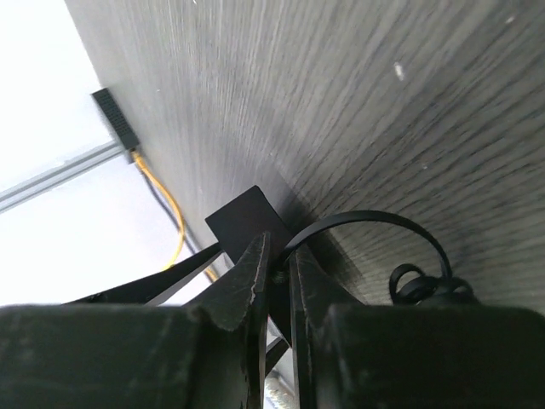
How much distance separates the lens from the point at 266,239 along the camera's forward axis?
0.145 m

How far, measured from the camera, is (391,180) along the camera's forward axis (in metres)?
0.105

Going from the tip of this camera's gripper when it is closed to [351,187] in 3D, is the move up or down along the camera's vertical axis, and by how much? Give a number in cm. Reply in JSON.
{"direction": "up", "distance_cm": 2.3}

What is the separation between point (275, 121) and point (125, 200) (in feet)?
2.471

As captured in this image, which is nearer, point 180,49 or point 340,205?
point 340,205

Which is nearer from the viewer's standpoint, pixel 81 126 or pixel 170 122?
pixel 170 122

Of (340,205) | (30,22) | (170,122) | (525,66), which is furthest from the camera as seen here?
(30,22)

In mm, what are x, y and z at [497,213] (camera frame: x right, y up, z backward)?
(50, -2, -79)

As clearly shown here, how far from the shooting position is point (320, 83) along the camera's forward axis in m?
0.110

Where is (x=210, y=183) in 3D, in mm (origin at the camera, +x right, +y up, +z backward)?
(-52, 18, -317)

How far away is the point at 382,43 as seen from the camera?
0.082 meters

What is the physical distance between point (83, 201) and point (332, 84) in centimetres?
82.6

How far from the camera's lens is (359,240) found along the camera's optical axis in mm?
140

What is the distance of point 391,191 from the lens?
0.354ft

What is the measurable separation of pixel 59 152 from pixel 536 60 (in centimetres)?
85.8

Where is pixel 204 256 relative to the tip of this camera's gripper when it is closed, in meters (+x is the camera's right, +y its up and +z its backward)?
(-0.045, -0.014, -0.078)

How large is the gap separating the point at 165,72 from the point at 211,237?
271 millimetres

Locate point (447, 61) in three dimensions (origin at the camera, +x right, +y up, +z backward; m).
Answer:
(0.034, 0.028, -0.071)

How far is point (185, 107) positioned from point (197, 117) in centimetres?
2.0

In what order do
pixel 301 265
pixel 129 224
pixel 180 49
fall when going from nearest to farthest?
1. pixel 301 265
2. pixel 180 49
3. pixel 129 224

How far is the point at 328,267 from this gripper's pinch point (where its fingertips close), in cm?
3.9

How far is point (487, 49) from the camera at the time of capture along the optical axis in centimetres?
6.3

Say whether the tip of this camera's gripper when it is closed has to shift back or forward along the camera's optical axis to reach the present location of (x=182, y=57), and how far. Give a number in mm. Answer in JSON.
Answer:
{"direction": "forward", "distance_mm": 55}

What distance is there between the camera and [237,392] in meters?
0.064

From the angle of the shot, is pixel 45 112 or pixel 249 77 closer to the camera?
pixel 249 77

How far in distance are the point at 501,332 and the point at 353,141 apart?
85mm

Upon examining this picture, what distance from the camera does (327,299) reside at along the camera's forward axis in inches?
3.34
